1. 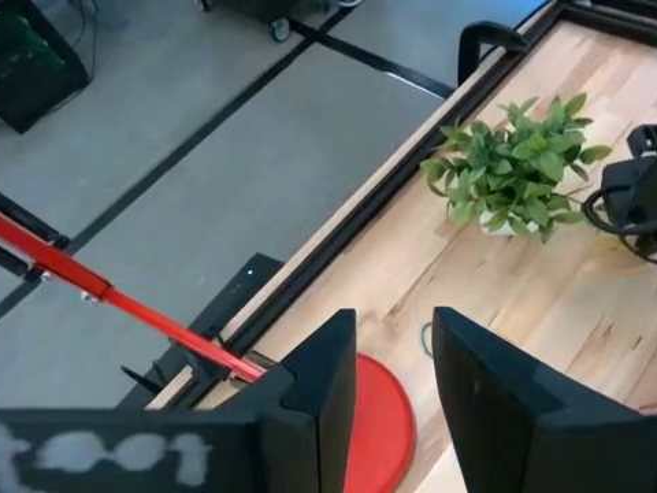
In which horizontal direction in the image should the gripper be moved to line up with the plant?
Right

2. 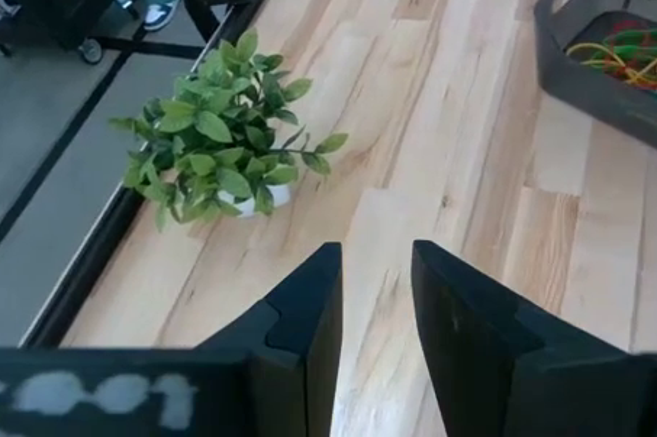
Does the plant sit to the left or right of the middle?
Left

